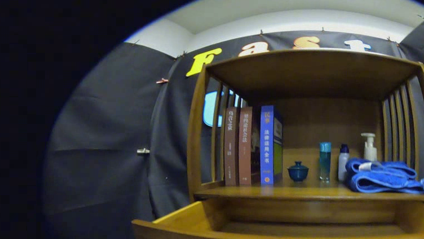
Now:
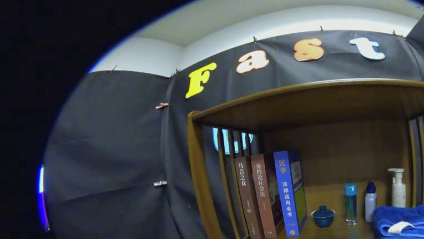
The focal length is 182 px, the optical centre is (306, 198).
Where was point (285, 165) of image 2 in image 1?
[269, 117]
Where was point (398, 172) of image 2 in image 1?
[369, 136]
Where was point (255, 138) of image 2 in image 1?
[246, 102]
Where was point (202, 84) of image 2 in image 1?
[204, 65]
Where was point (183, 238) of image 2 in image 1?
[154, 210]
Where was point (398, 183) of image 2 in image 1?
[370, 146]
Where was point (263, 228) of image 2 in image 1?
[239, 173]
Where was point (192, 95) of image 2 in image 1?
[193, 74]
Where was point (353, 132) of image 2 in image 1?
[332, 107]
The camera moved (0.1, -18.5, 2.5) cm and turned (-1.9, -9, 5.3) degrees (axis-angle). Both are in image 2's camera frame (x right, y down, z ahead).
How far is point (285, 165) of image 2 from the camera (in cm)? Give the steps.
Match in image 1: (269, 117)
Lens distortion: too large to triangulate
Depth ~ 45.8 cm
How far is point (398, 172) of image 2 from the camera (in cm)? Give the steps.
Match in image 1: (369, 136)
Lens distortion: too large to triangulate
Depth ~ 48.1 cm
